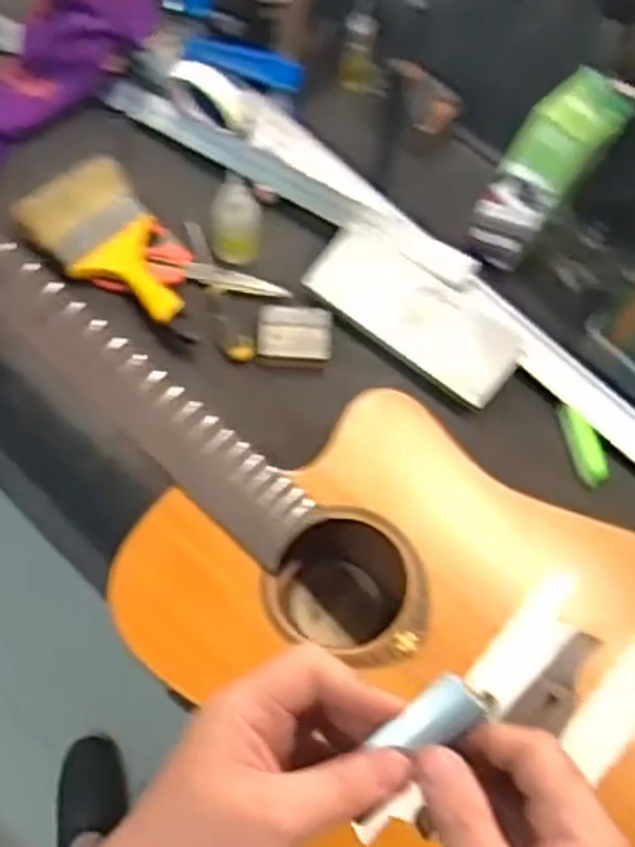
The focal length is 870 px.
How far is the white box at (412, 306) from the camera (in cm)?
79.3
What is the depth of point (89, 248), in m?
0.83
